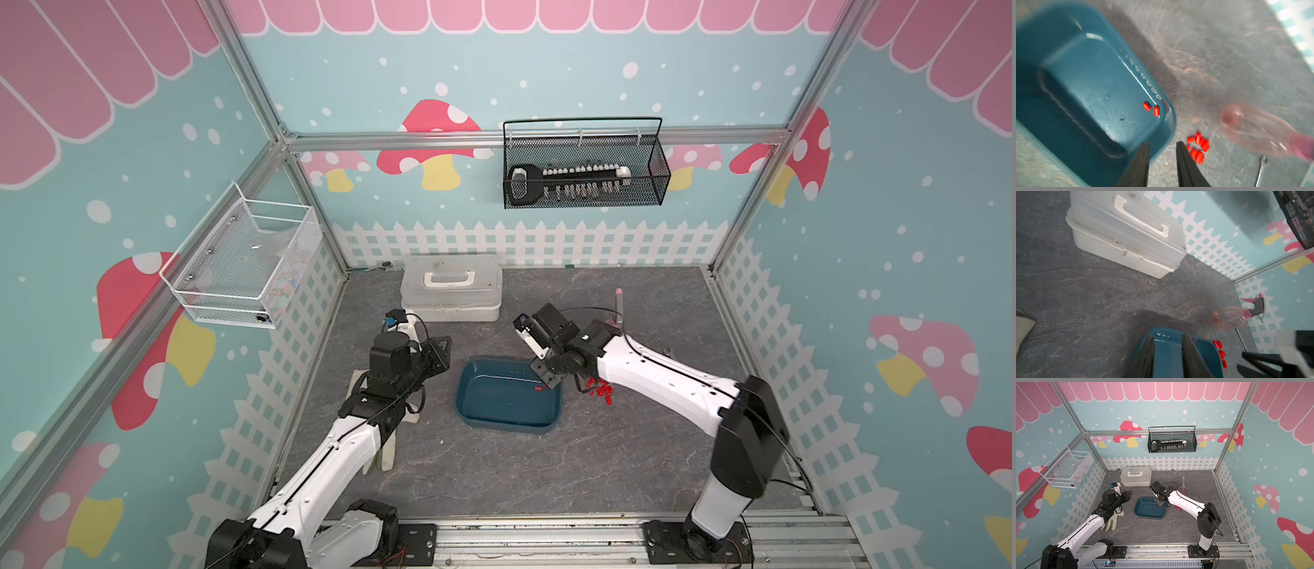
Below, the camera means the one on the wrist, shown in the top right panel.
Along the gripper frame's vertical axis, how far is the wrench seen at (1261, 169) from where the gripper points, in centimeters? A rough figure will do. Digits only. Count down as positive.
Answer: +23
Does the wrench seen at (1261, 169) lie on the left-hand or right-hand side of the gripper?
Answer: right
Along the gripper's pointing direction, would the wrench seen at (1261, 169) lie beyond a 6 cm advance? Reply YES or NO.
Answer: YES.
